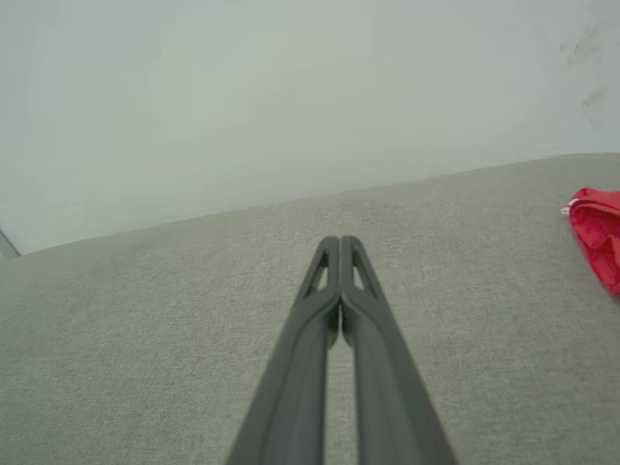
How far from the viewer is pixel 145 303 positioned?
14.12 inches

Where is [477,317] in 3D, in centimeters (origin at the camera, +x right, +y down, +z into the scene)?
(12.0, 6.0, 23.6)

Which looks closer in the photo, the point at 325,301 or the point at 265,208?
the point at 325,301

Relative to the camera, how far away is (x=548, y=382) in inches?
7.38

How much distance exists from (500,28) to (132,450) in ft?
2.289

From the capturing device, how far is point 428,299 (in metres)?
0.260

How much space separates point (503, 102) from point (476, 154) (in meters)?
0.099

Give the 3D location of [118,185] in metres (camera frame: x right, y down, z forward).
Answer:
(-0.444, -0.111, 0.816)

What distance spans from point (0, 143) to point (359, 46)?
85.5 cm

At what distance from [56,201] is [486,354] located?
1.013 meters

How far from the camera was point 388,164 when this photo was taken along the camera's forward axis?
2.181 ft

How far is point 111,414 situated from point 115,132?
661mm

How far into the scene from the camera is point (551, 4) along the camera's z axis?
0.484m

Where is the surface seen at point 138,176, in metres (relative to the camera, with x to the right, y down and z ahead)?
(-0.384, -0.128, 0.790)

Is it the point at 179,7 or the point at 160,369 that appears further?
the point at 179,7

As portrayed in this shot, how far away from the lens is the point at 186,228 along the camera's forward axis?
1.725 feet

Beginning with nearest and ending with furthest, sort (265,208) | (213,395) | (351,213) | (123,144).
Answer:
(213,395) → (351,213) → (265,208) → (123,144)

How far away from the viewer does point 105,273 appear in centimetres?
45.3

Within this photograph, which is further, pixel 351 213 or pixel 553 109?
pixel 553 109

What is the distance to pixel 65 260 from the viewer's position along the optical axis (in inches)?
21.95

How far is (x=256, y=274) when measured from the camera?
350 millimetres

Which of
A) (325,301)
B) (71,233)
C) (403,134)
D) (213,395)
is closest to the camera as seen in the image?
(325,301)

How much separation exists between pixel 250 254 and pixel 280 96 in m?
0.379
